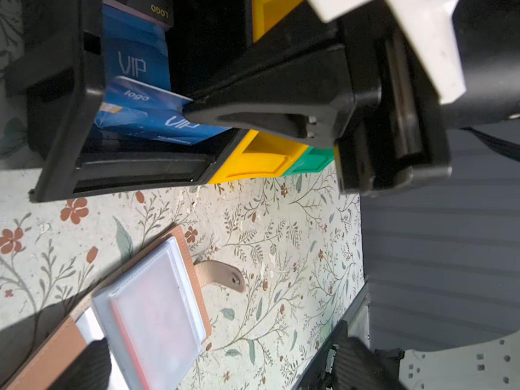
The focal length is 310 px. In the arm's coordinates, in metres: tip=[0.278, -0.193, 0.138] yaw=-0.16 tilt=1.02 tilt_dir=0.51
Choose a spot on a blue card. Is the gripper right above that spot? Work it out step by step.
Blue card: pixel (145, 117)
Going straight down, the gripper lands at: (38, 293)
Offset right in the image ≈ 0.025 m
Offset up in the image ≈ 0.086 m
Image right, in the arm's axes = (cos(yaw), sin(yaw)) = (cos(-0.16), sin(-0.16)) = (0.987, -0.159)
Image up, in the arm's axes = (-sin(yaw), cos(yaw)) = (0.159, 0.987)
Move = offset right × image right + offset up × image up = 0.025 × (0.987, -0.159) + 0.086 × (0.159, 0.987) = (0.038, 0.081) m
Target = tip + move = (0.278, -0.193) + (0.038, 0.081) = (0.316, -0.112) m
Distance to move = √(0.038² + 0.081²) = 0.089 m
Lined up (within 0.02 m)? 0.089 ≥ 0.02, so no
